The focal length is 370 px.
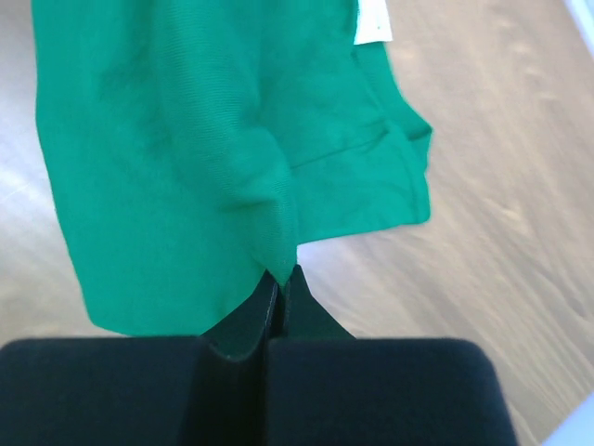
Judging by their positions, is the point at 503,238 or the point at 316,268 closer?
the point at 316,268

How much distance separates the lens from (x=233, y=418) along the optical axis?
5.4cm

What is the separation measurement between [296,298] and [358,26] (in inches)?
8.39

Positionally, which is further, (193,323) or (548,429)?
(548,429)

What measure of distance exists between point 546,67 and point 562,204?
0.374 feet

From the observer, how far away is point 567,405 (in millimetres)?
344

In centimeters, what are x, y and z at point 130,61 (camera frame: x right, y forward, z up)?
(-9.5, 20.5, 9.3)

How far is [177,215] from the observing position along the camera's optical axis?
22.5cm

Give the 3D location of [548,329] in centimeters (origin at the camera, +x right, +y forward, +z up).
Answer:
(22.5, 32.6, -9.3)

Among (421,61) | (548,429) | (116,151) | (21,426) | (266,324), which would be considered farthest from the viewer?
(548,429)

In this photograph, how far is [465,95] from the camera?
27.5 cm

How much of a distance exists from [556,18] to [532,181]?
5.02 inches

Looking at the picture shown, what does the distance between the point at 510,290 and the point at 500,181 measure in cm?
9.4

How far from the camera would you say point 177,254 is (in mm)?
230

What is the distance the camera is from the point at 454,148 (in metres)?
0.279

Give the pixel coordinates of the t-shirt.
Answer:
[186,139]

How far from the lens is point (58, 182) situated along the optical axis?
0.218 meters

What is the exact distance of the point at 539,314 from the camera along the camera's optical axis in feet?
1.052

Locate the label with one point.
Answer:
[373,23]
